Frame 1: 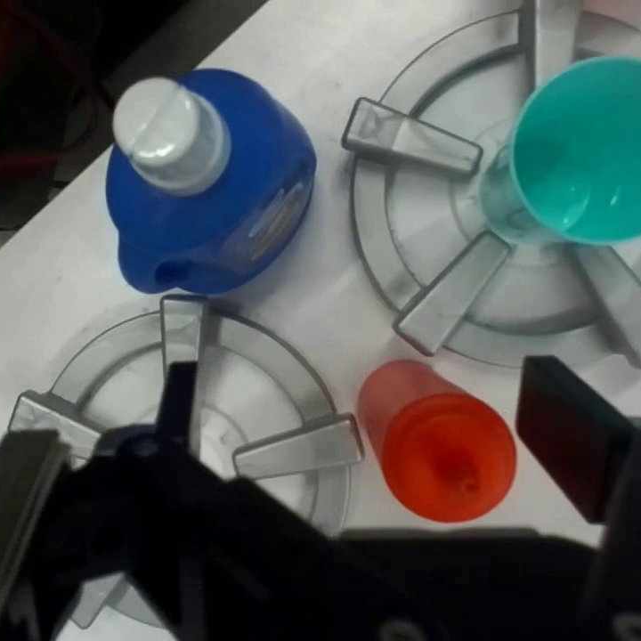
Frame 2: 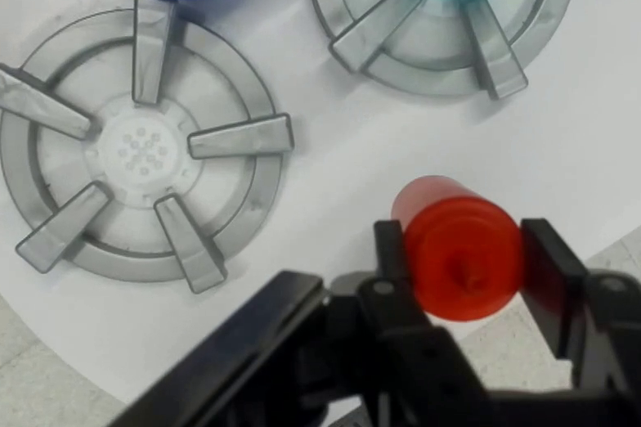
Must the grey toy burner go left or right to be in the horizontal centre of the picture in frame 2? right
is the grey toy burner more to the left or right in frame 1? right
